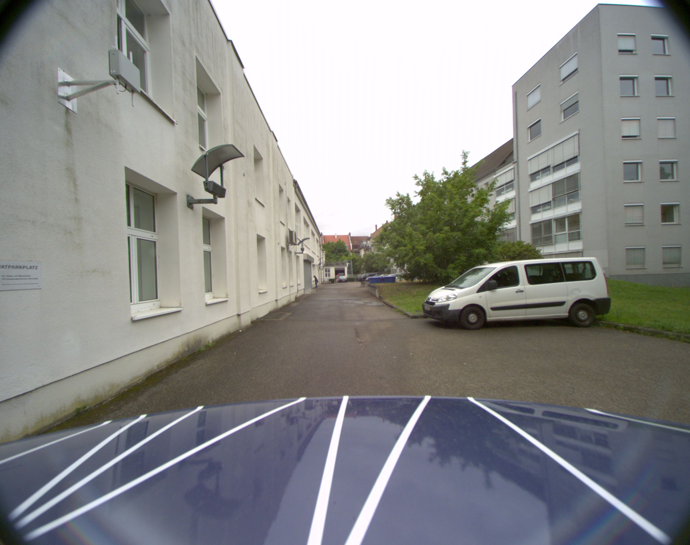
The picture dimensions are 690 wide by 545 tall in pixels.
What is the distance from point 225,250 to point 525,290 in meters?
8.33

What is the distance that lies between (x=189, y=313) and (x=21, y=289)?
107 inches

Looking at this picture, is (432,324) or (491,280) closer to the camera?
(491,280)

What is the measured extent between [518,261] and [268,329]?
2011cm

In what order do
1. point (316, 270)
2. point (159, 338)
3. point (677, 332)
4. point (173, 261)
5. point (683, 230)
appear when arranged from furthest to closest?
1. point (316, 270)
2. point (683, 230)
3. point (677, 332)
4. point (173, 261)
5. point (159, 338)

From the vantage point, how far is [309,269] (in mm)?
26359

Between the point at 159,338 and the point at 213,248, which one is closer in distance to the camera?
the point at 159,338

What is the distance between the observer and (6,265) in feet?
7.64

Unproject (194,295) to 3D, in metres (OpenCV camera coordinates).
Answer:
(-3.31, 0.44, 5.29)

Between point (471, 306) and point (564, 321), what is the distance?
256 cm

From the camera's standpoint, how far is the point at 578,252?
19062mm

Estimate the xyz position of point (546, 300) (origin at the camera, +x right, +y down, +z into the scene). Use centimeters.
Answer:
(540, 69, 653)

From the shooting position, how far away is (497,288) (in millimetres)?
7721

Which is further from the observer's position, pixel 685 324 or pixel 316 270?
pixel 316 270

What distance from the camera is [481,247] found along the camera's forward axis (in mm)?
14011

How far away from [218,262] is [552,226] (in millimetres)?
26100

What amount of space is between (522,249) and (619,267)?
602cm

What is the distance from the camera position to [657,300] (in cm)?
1059

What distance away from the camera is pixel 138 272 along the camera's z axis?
4632mm

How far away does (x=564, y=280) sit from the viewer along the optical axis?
659 cm

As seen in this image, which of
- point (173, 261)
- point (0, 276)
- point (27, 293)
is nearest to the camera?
point (0, 276)

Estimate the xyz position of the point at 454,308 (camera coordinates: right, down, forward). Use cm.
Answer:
(295, 91, 658)

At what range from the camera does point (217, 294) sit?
666 cm
